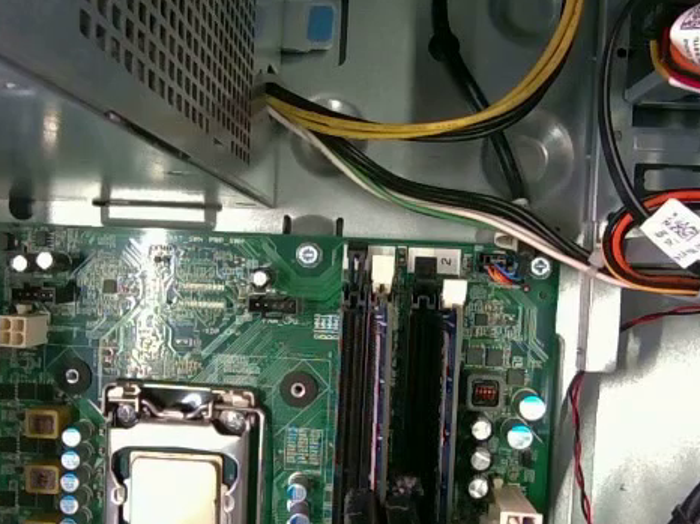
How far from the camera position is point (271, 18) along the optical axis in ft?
0.60

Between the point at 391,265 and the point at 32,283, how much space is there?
118 millimetres

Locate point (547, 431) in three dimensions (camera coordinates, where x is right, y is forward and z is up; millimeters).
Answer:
(62, 185, -53)

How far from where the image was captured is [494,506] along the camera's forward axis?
170 mm

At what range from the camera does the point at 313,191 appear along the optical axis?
0.20 meters

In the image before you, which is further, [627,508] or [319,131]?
[627,508]

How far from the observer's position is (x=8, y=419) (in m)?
0.20

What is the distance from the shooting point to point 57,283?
19.4 cm

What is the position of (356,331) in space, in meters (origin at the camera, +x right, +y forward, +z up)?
(0.002, 0.183, -0.021)

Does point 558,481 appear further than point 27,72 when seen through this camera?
Yes

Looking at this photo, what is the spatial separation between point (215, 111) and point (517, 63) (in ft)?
0.38

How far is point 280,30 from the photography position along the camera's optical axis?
0.20m

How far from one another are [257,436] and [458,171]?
0.11 m

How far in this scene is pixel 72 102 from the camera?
72 mm

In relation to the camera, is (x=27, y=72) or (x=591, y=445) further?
(x=591, y=445)

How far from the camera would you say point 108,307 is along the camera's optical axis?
7.63 inches

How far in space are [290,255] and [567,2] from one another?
0.10 meters
